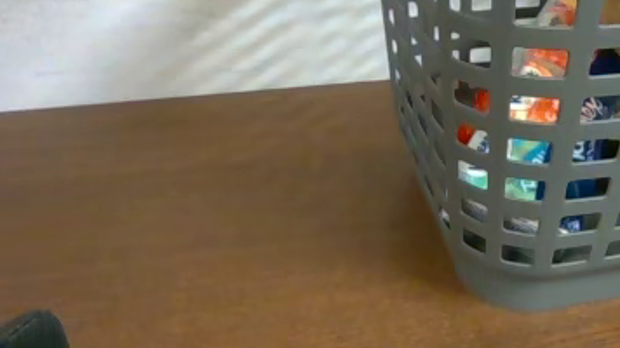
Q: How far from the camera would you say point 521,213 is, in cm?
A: 27.1 centimetres
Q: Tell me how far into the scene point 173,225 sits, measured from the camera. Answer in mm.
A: 432 millimetres
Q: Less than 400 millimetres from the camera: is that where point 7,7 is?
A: no
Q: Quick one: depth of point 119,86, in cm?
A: 62.3 centimetres
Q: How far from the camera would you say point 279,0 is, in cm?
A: 58.2 centimetres
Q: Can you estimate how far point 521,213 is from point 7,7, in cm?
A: 52.3 centimetres
